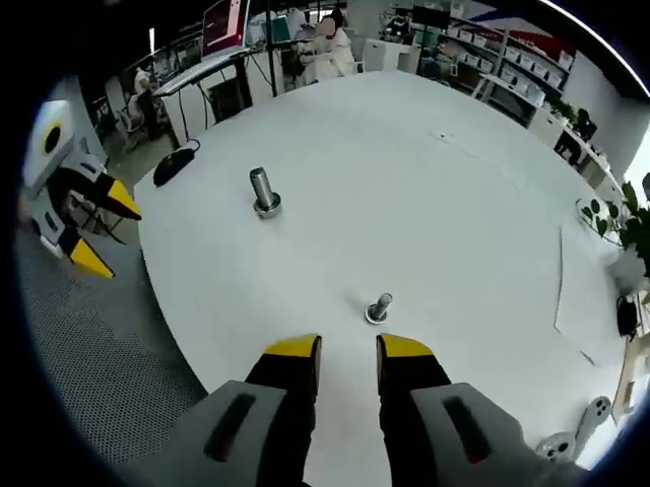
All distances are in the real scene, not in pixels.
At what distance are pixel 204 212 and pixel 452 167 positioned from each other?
16.58 inches

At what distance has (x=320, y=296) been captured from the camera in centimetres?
21.4

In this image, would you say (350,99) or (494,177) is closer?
(494,177)

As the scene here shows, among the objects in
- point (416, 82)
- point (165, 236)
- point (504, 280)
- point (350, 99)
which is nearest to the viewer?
point (504, 280)

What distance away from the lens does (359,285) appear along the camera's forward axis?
221 mm

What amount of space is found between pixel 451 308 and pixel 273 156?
1.166 ft

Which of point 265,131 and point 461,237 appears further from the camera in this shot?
point 265,131

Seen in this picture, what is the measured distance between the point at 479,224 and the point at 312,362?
29.3 centimetres

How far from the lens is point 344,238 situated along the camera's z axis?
0.823 feet

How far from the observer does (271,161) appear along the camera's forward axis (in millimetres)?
336

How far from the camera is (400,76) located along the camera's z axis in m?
0.707

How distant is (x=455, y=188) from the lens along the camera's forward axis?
30.4 cm

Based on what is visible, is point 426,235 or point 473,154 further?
point 473,154

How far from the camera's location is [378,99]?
1.640 ft

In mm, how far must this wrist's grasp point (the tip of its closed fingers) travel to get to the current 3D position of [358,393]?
90

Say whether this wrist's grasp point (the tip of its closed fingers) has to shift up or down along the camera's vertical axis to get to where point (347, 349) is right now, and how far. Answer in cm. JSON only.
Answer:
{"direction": "down", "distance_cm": 4.6}

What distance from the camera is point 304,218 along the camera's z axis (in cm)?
26.8

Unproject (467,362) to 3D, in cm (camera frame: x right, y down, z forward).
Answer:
(13.3, 12.6, 17.0)

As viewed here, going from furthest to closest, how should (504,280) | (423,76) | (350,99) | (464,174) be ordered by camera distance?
1. (423,76)
2. (350,99)
3. (464,174)
4. (504,280)

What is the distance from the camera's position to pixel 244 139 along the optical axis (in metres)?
0.388

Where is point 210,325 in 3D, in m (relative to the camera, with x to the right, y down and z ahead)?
(-0.142, 0.091, 0.192)

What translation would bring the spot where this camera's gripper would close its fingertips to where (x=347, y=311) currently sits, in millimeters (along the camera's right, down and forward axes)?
(-4, 14, 78)

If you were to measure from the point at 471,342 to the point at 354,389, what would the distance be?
132 millimetres

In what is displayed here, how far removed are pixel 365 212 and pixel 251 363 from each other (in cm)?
22.1

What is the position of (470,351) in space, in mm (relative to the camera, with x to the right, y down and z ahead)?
(138, 116, 176)

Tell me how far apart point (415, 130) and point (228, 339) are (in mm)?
495

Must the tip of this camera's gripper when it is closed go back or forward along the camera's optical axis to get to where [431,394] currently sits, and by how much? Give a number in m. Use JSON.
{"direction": "back", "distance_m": 0.077}
